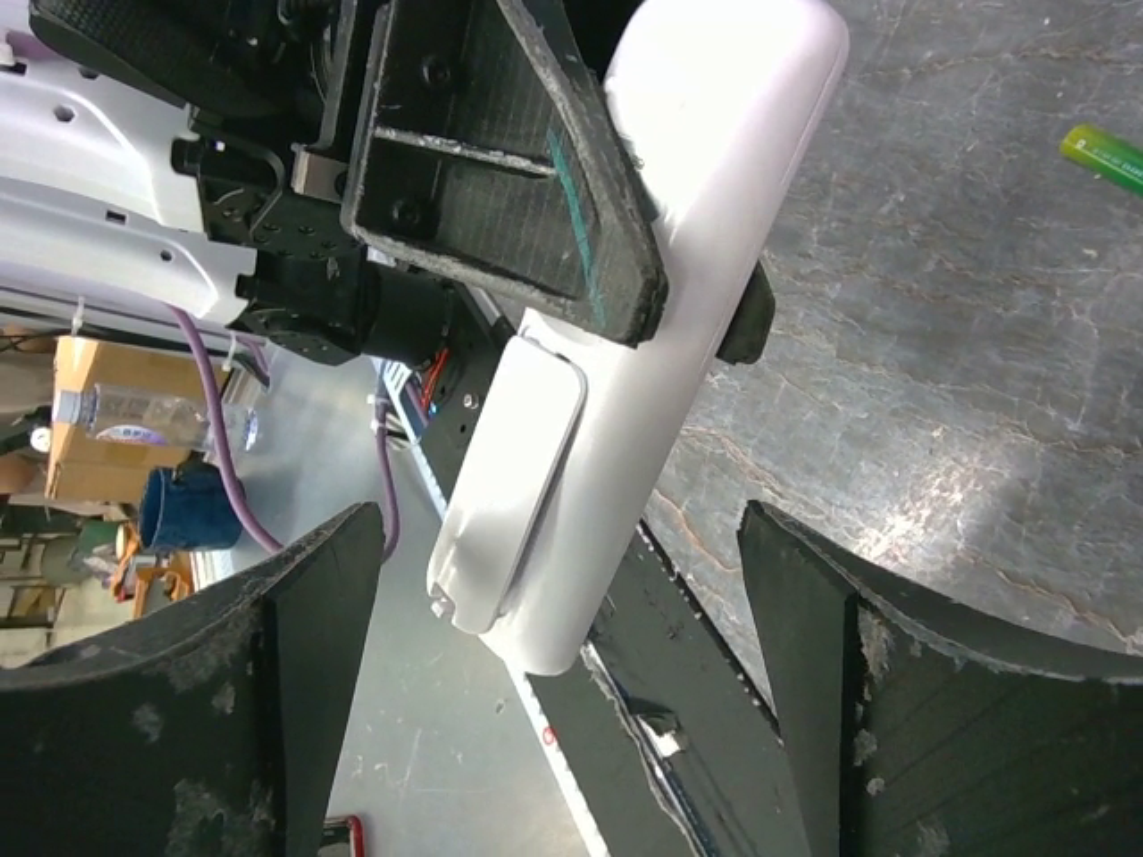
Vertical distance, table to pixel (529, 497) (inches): 7
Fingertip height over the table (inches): 6
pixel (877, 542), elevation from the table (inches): 0
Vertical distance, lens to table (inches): 10
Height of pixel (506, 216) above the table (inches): 7
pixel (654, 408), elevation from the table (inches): 7
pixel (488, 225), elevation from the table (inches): 7
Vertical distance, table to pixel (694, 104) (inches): 7
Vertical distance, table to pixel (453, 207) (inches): 7
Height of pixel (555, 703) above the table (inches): 0
